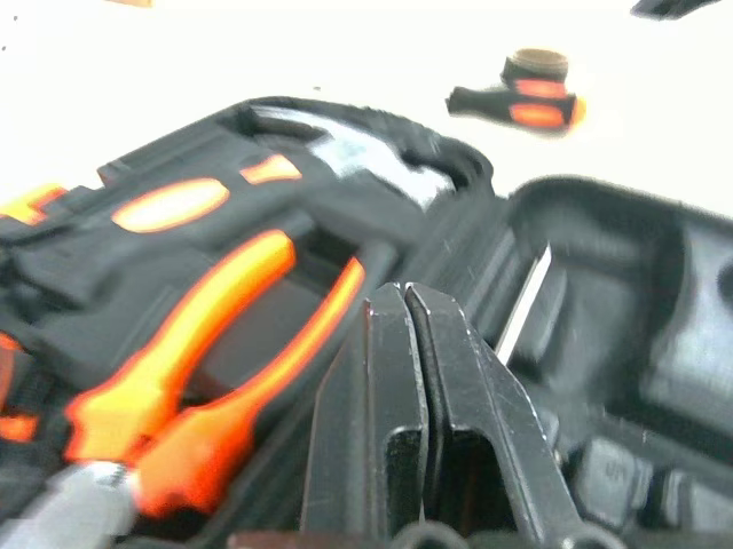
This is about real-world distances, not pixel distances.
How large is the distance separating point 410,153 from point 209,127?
95mm

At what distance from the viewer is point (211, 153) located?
0.635 ft

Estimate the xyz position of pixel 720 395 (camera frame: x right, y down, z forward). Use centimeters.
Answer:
(9.7, 3.2, 12.2)

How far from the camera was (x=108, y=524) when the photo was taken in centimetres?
9.2

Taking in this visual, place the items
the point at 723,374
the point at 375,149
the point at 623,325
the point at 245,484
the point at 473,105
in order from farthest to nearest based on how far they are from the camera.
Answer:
1. the point at 473,105
2. the point at 375,149
3. the point at 623,325
4. the point at 723,374
5. the point at 245,484

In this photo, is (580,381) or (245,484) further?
(580,381)

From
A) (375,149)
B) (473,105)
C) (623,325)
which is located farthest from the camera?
(473,105)

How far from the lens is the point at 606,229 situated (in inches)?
7.08

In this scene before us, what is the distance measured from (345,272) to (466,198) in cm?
5.7

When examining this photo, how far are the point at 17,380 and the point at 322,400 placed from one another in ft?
0.34

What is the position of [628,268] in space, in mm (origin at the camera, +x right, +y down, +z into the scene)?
(99, -4, 169)

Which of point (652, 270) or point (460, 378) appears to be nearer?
point (460, 378)

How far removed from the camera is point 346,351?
0.07m

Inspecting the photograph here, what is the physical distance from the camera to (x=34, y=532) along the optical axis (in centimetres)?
9.0

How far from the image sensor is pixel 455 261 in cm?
14.6

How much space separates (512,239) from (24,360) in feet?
0.51

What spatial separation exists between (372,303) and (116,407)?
2.95 inches

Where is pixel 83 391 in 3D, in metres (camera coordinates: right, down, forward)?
(-0.075, 0.030, 0.119)

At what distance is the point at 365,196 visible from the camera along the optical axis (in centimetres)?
17.5

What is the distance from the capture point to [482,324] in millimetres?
139

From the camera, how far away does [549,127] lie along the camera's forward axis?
0.894 feet

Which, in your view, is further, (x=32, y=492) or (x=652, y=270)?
(x=652, y=270)

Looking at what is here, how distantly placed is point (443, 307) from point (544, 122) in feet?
0.79
